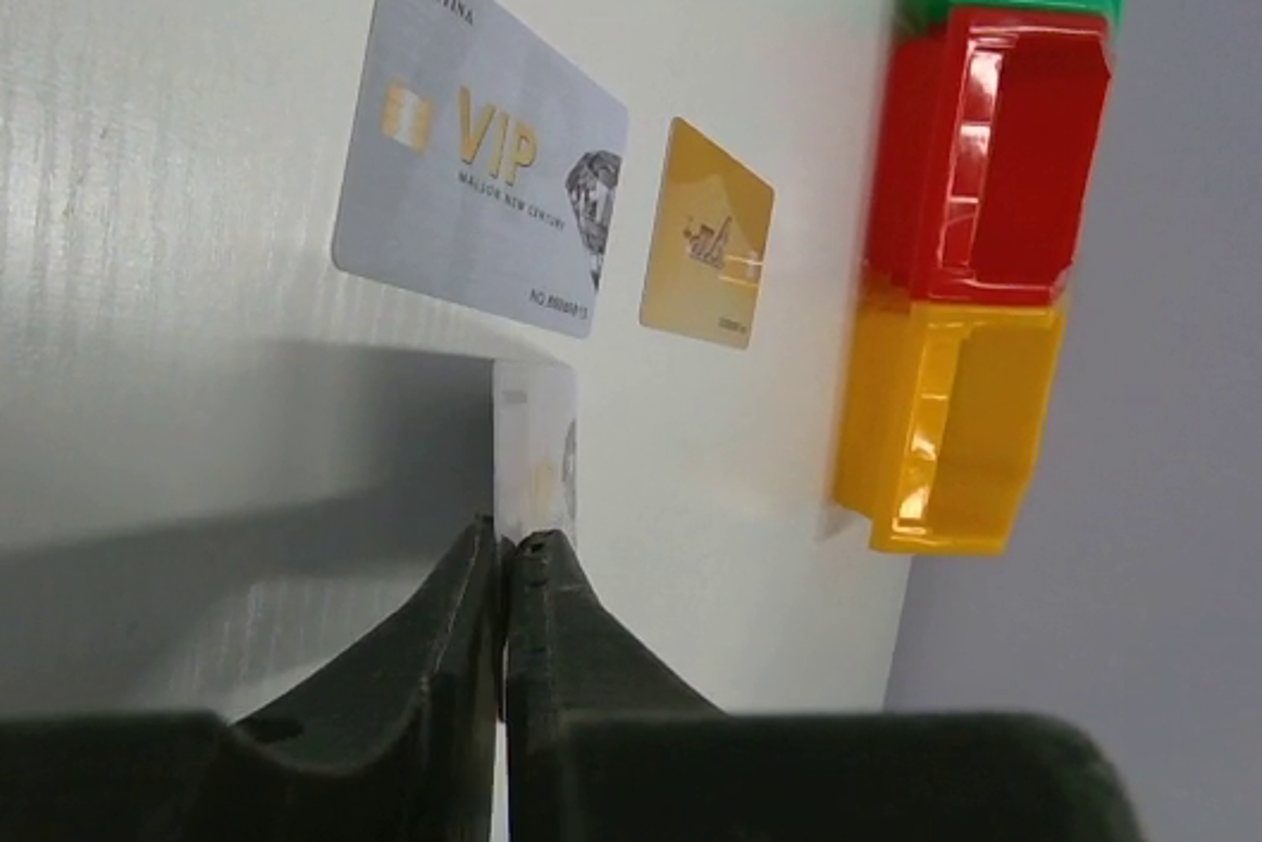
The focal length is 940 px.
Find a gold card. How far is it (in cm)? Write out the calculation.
Location: (712, 206)
Endpoints: (693, 337), (724, 152)
Size in the image = √((724 − 693)² + (337 − 152)²) = 188 px
Real size ≈ 5.4 cm
Distance = focal length × real size / size in the image = 940 × 5.4 / 188 = 27.0 cm
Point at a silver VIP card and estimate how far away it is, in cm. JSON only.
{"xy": [485, 146], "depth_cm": 17.2}
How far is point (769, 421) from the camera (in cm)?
35.1
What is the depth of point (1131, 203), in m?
0.682
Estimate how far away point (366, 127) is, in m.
0.144
